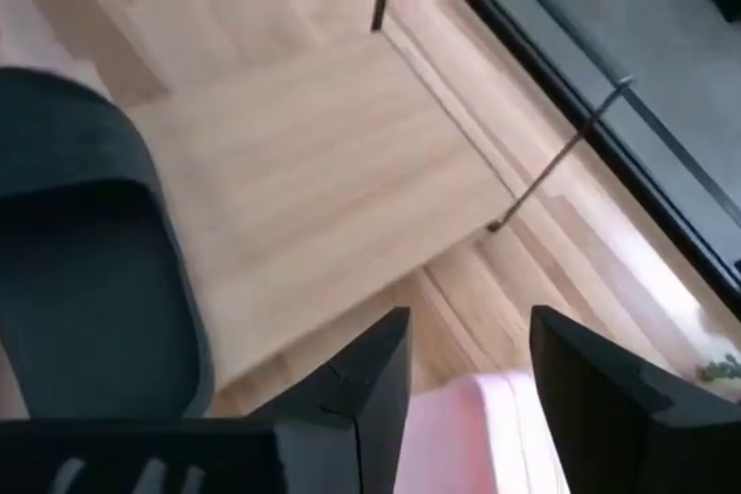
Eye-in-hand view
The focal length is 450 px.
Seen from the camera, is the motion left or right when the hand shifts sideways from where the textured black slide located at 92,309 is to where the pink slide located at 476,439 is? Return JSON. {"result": "right"}
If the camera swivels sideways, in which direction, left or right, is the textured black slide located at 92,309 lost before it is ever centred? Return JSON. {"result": "right"}
